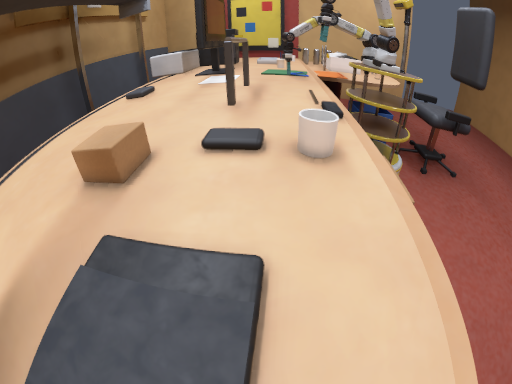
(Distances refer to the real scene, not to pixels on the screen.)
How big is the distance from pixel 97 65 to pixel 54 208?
2679mm

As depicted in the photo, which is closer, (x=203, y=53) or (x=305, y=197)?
(x=305, y=197)

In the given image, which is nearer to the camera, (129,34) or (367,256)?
(367,256)

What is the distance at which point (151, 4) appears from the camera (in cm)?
266.1

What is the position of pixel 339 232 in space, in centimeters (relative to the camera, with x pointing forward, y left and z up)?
(31.9, -12.5, -6.0)

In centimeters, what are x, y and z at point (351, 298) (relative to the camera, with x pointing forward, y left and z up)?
(23.3, -11.4, -12.7)

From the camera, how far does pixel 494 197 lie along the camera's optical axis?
1474mm

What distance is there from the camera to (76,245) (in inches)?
11.58

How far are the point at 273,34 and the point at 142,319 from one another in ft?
13.971

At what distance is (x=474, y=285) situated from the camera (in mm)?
847

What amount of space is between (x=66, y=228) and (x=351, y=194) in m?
0.545

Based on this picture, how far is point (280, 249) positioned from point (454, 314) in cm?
26.8

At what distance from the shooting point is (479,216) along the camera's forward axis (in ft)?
4.246

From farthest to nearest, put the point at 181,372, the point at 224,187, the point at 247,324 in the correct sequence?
the point at 224,187, the point at 247,324, the point at 181,372

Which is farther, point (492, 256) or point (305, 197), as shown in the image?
point (492, 256)

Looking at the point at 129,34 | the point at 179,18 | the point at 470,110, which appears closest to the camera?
the point at 129,34

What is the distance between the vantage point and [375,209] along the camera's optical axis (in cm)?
35.5

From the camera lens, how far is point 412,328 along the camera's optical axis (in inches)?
7.38

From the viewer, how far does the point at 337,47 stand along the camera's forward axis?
3.332 meters

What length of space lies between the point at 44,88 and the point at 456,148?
199.76 inches

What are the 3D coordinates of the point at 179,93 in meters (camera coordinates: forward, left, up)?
(1.108, 0.417, 0.537)

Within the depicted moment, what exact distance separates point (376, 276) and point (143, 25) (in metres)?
4.203

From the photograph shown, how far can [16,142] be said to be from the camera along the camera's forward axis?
3.696ft
